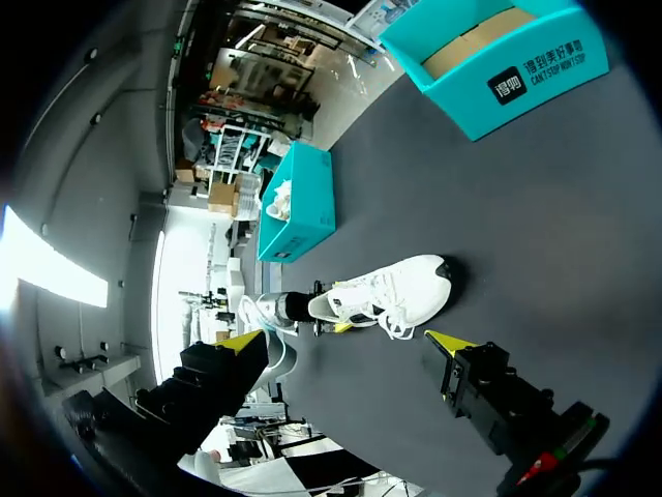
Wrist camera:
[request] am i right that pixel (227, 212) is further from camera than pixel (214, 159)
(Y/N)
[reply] N
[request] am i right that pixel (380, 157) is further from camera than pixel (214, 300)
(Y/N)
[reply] N
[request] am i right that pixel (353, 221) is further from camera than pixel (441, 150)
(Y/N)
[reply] Y
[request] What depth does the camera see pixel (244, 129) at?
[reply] Approx. 2.69 m
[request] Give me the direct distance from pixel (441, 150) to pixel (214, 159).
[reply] Approx. 4.13 m
